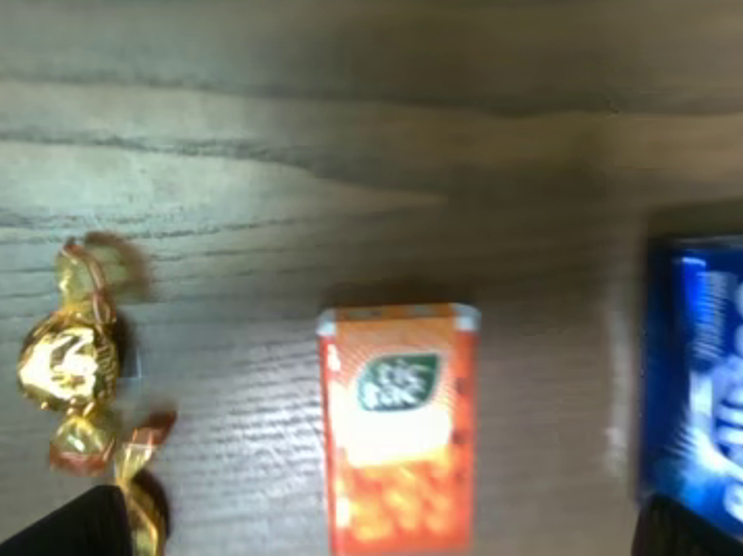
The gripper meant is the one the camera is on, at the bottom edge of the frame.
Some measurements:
<question>What advance is still needed to bring the fingertips level with the gold foil-wrapped candy near (75, 370) in centimeters?</question>
<answer>5.4 cm</answer>
<question>Check whether the blue rectangular gum pack near (735, 411) sits less than 5.8 cm away from the jaw tips. Reply YES or NO.</question>
<answer>NO</answer>
<question>In this picture, the gold foil-wrapped candy near (75, 370) is left of the gripper or right?</question>
<answer>Left</answer>
